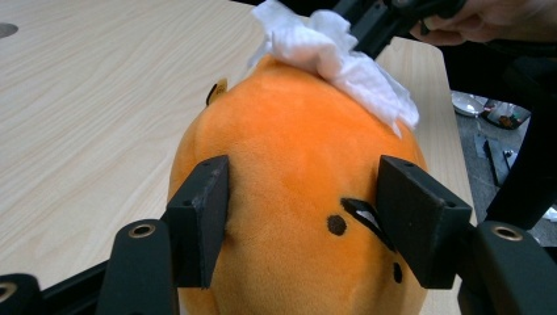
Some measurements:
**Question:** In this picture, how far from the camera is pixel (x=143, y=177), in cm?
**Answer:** approx. 19.9 centimeters

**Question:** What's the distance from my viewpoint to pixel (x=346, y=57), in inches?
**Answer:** approx. 4.7 inches

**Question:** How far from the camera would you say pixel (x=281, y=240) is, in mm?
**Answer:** approx. 84 millimeters

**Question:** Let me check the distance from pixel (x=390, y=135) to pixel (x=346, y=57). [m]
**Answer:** approx. 0.038 meters

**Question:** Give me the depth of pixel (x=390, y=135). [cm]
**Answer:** approx. 11.1 centimeters

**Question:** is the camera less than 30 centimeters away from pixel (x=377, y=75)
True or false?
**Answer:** true

